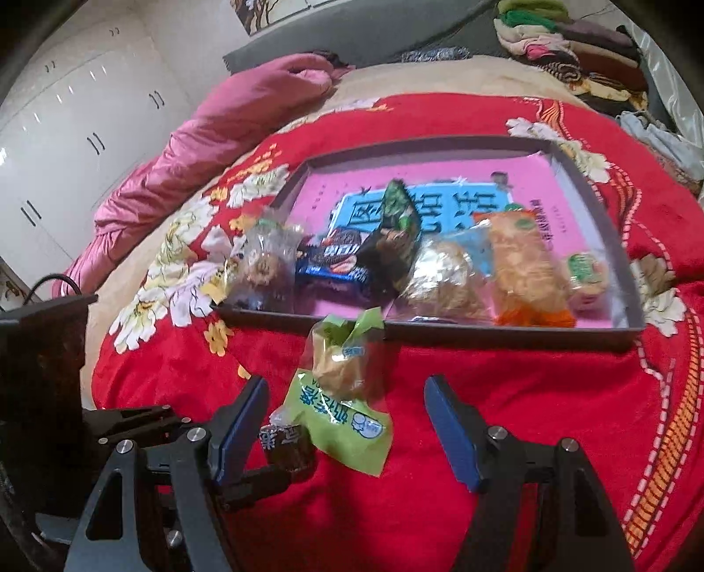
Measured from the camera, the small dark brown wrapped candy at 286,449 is five inches away.
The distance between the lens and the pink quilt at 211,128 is twenty-one inches.
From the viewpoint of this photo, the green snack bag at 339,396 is six inches away.
